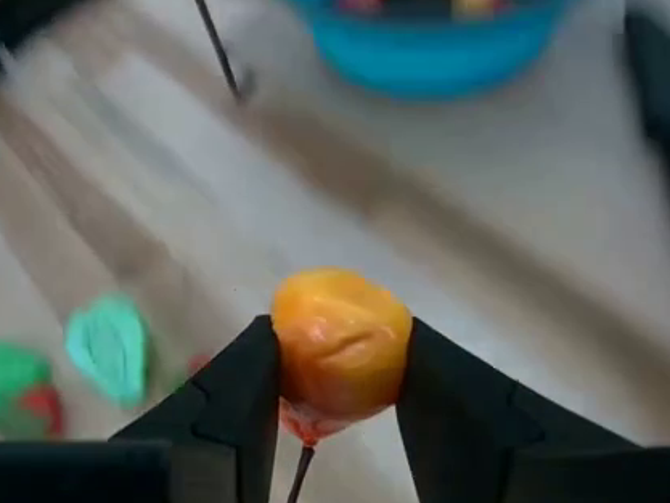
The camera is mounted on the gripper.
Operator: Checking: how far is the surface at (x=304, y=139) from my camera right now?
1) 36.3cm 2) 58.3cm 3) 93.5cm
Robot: 1
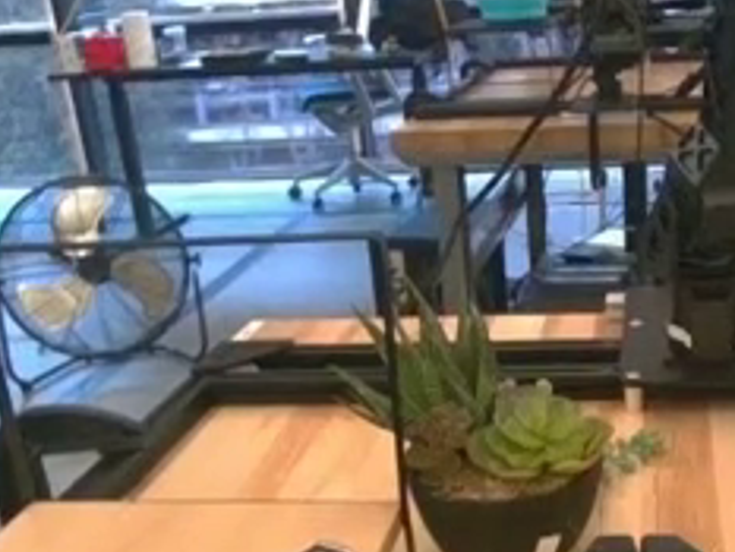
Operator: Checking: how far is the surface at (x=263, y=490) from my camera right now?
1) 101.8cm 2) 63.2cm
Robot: 2
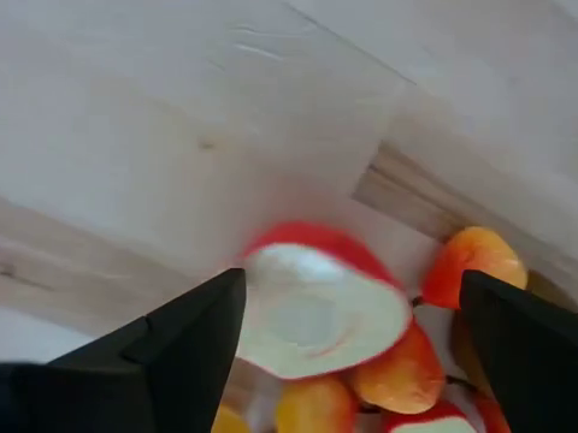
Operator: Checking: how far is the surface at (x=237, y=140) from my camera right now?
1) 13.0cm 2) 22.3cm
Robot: 1
